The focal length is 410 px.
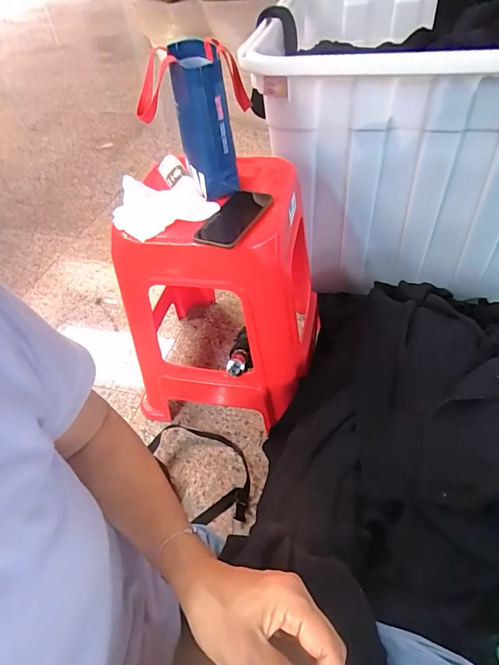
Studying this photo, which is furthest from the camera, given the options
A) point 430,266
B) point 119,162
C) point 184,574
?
point 119,162

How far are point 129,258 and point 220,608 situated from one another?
0.572 meters

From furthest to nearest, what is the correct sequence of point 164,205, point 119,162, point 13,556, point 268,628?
1. point 119,162
2. point 164,205
3. point 268,628
4. point 13,556

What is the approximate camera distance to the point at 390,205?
98.6 centimetres

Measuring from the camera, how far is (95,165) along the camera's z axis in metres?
1.834

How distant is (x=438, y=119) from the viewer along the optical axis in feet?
2.480

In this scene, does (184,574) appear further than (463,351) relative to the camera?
No

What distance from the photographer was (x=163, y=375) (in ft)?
2.894

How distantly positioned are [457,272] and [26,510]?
108.1cm

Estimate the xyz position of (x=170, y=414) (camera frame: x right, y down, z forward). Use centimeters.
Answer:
(-19.3, 20.2, 100.4)

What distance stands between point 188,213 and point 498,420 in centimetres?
59.2

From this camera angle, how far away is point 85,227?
1559 mm

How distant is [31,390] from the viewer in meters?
0.255

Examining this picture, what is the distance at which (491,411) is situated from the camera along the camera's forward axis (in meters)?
0.633

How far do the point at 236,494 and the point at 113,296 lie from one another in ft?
2.528

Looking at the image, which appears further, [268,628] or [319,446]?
[319,446]

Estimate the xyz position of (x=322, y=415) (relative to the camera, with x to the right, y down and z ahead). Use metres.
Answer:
(0.140, 0.159, 0.786)

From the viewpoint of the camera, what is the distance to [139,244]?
68.6 cm

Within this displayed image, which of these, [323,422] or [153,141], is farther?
[153,141]

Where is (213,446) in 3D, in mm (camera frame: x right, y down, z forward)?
(-83, 263, 942)

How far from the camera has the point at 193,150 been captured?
68.2 centimetres

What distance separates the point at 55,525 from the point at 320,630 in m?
0.186

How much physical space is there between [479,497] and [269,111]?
2.629 ft
